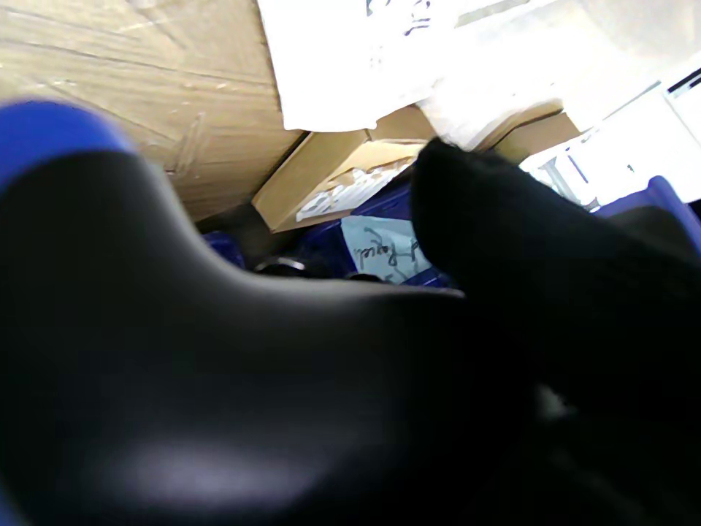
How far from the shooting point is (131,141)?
0.559 ft

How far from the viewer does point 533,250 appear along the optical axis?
0.064 meters

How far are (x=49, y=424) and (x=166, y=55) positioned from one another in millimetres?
139

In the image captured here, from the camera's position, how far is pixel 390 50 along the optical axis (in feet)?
0.697

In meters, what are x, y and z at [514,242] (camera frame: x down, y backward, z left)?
(-0.003, -0.066, -0.026)

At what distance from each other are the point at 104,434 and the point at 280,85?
180 mm

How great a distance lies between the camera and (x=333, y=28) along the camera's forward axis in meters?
0.173

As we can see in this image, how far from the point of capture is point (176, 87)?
157 mm

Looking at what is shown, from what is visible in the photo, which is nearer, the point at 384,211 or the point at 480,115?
the point at 480,115

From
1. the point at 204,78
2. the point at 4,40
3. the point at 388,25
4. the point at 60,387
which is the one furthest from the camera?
the point at 388,25

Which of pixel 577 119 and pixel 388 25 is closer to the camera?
pixel 388 25

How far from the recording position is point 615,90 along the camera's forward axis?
64.1 cm

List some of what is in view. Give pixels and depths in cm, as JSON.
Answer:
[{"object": "scanner", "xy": [137, 351], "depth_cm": 5.0}]

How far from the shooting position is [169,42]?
5.37 inches

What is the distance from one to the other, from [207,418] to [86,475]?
15mm

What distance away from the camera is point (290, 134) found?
24.3 cm

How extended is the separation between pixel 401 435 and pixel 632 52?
0.604 m

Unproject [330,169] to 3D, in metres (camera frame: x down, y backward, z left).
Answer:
(-0.059, -0.251, 0.013)
